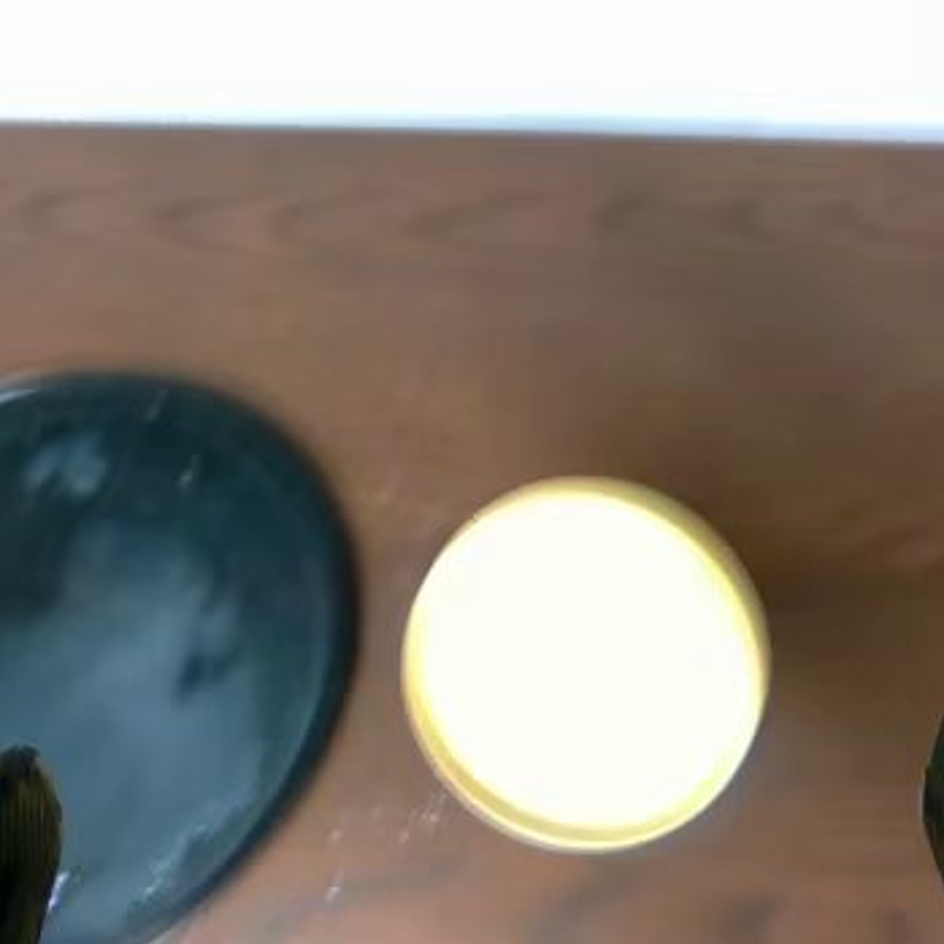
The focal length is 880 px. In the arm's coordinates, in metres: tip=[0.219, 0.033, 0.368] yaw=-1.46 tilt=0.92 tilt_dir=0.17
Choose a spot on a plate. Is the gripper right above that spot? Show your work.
Plate: at (588, 658)
Going straight down, the gripper lands at: (519, 914)
Offset right in the image ≈ 0.040 m
Offset up in the image ≈ 0.126 m
Image right, in the arm's axes = (cos(yaw), sin(yaw)) = (cos(-1.46), sin(-1.46)) = (0.111, -0.994)
Image up, in the arm's axes = (-sin(yaw), cos(yaw)) = (0.994, 0.111)
Move = offset right · image right + offset up · image up = 0.040 · (0.111, -0.994) + 0.126 · (0.994, 0.111) = (0.130, -0.026) m
New position = tip + move = (0.219, 0.033) + (0.130, -0.026) = (0.349, 0.007) m
Length of the move = √(0.130² + (-0.026)²) = 0.133 m
Lined up (within 0.02 m)? 0.133 ≥ 0.02, so no
